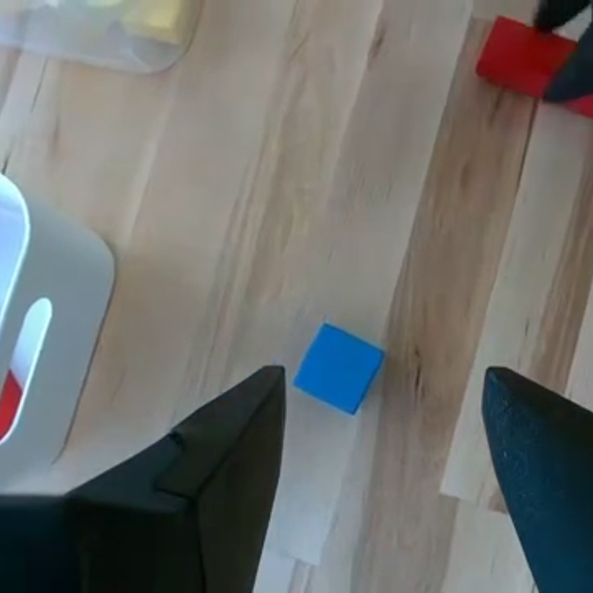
Measured along the camera's axes, the move that sends the white bin at pixel (32, 274) to where the small blue cube at pixel (343, 359) is comes to 11 centimeters right, 3 centimeters down and 3 centimeters forward.
Moving the small blue cube at pixel (343, 359) over to the yellow block at pixel (167, 30) requires a horizontal shift in the frame to the left.
Along the image's vertical axis, the yellow block at pixel (167, 30) is displaced from the small blue cube at pixel (343, 359) in this direction: up.
